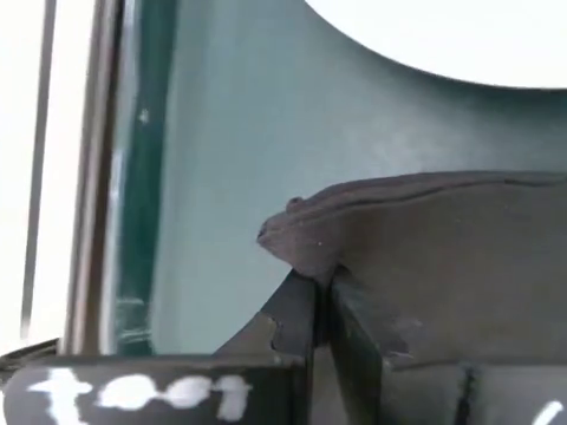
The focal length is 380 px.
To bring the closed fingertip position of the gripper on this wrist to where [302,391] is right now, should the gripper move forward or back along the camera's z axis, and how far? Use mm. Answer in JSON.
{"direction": "back", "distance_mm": 73}

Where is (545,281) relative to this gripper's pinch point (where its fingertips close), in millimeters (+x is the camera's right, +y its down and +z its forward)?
(86, 6, 30)

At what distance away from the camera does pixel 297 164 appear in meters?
0.20

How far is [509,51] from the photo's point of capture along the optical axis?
133 mm

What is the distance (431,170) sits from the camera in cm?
17.1

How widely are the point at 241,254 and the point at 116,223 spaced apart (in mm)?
78

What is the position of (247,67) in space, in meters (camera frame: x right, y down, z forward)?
(-0.020, -0.079, 0.211)

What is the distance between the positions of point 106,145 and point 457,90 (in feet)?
0.64

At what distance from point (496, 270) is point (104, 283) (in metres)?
0.21

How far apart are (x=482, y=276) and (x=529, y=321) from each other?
0.02 meters

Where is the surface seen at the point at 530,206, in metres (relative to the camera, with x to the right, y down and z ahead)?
(0.094, -0.002, 0.143)

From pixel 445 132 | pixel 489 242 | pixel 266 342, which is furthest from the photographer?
pixel 445 132

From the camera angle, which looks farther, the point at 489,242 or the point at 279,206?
the point at 279,206

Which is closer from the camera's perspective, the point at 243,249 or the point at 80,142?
the point at 243,249

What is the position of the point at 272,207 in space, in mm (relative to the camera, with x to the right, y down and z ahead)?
(-6, -3, 204)

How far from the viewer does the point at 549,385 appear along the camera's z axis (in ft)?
0.12

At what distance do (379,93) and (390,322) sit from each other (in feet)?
0.45

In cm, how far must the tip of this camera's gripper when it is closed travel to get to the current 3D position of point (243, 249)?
10.7

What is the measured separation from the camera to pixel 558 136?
0.15 m

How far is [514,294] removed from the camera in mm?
141

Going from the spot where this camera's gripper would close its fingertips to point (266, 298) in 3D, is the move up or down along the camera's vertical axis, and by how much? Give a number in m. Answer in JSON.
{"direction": "down", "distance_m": 0.026}

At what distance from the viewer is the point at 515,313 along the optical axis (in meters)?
0.14

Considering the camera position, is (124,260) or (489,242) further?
(124,260)

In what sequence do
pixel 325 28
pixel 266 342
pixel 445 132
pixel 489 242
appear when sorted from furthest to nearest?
pixel 325 28 > pixel 445 132 > pixel 489 242 > pixel 266 342

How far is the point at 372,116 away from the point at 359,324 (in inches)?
5.23

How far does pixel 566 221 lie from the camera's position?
0.14 m

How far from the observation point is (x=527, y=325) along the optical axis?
0.14m
